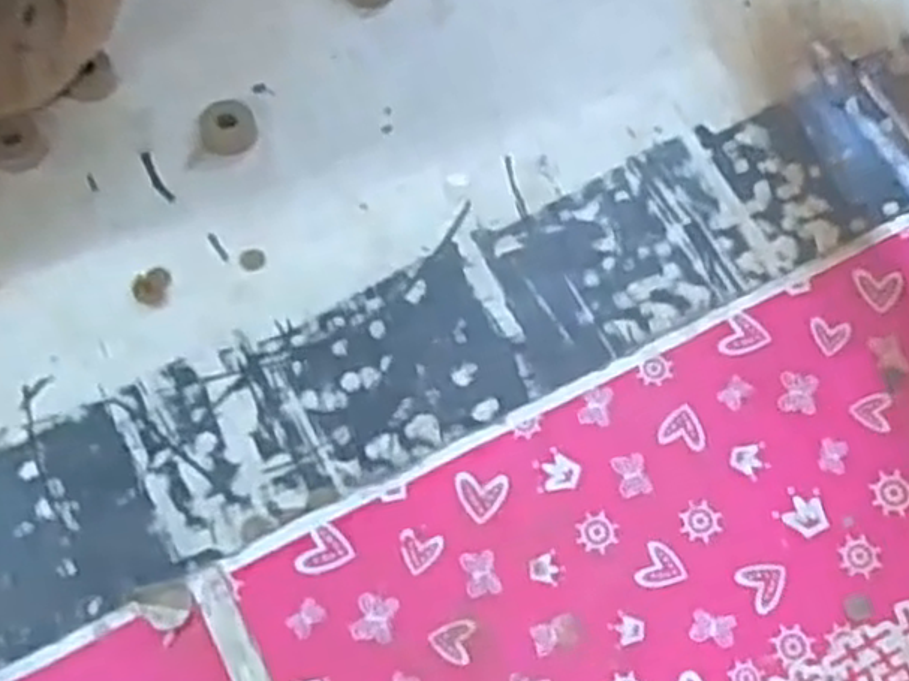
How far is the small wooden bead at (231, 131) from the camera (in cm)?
49.1
